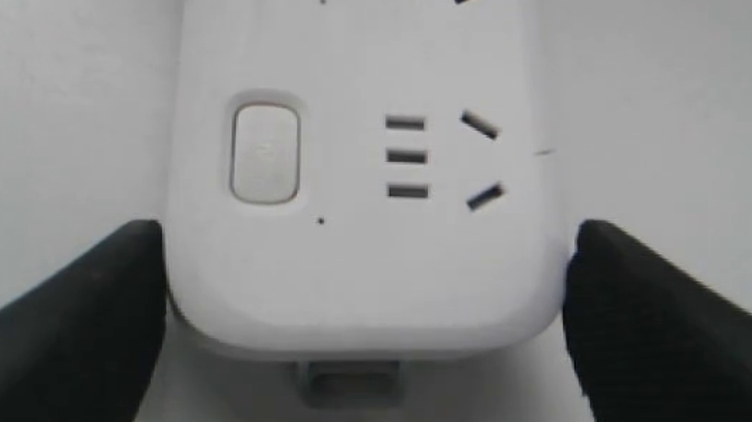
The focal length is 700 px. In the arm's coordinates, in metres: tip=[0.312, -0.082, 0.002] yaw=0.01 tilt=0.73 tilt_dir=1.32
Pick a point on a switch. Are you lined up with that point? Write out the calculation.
Switch: pixel (265, 149)
Spot straight below the gripper: (374, 299)
Error right in the picture ≈ -0.021 m
Error up in the picture ≈ 0.020 m
Picture right, in the arm's axes = (cos(yaw), sin(yaw)) = (cos(0.01), sin(0.01)) = (1.000, 0.010)
Picture up, in the arm's axes = (-sin(yaw), cos(yaw)) = (-0.010, 1.000)
Move = error right * picture right + error up * picture up = -0.021 * (1.000, 0.010) + 0.020 * (-0.010, 1.000) = (-0.021, 0.020) m
New position = tip + move = (0.312, -0.082) + (-0.021, 0.020) = (0.291, -0.062) m
Length of the move = sqrt((-0.021)^2 + 0.020^2) = 0.029 m
Lined up (within 0.02 m)? 0.029 >= 0.02, so no
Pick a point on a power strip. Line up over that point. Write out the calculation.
Power strip: pixel (367, 259)
Spot straight below the gripper: (374, 299)
Error right in the picture ≈ -0.005 m
Error up in the picture ≈ 0.004 m
Picture right, in the arm's axes = (cos(yaw), sin(yaw)) = (cos(0.01), sin(0.01)) = (1.000, 0.010)
Picture up, in the arm's axes = (-sin(yaw), cos(yaw)) = (-0.010, 1.000)
Move = error right * picture right + error up * picture up = -0.005 * (1.000, 0.010) + 0.004 * (-0.010, 1.000) = (-0.005, 0.004) m
New position = tip + move = (0.312, -0.082) + (-0.005, 0.004) = (0.307, -0.078) m
Length of the move = sqrt((-0.005)^2 + 0.004^2) = 0.006 m
Lined up to begin with (within 0.02 m)? 0.006 < 0.02, so yes
